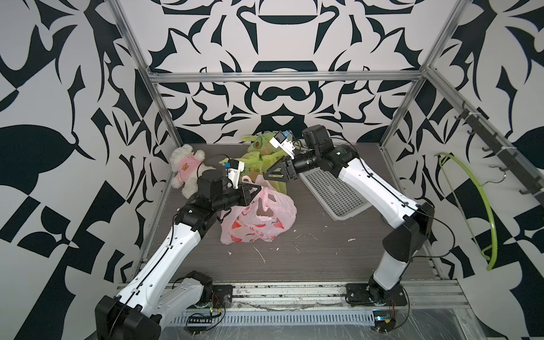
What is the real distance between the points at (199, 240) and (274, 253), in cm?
40.9
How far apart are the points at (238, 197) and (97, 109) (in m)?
0.536
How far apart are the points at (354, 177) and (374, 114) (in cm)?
75.1
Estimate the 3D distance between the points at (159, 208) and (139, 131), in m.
0.373
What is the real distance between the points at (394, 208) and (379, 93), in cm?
75.6
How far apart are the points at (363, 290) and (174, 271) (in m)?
0.644
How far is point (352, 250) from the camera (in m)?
0.876
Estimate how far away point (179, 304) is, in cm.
53.9
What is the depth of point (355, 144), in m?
1.266
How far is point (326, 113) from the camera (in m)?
1.121
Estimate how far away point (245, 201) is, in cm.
63.2
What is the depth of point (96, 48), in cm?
68.5
